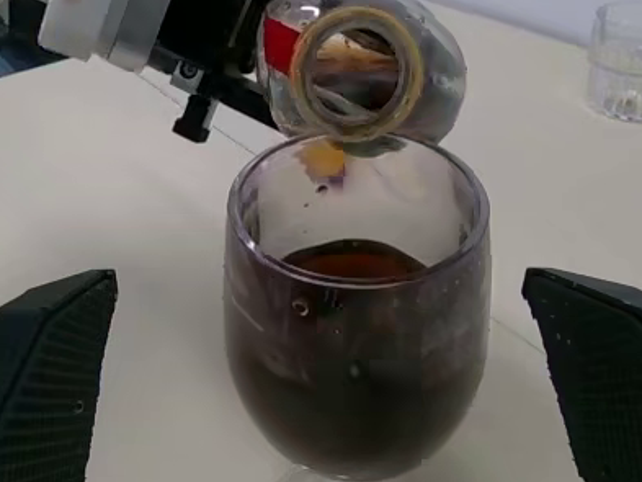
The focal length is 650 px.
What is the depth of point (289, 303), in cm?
15.6
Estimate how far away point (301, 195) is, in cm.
18.4
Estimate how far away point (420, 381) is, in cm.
16.3
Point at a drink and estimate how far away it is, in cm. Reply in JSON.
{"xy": [356, 379], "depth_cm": 15.9}
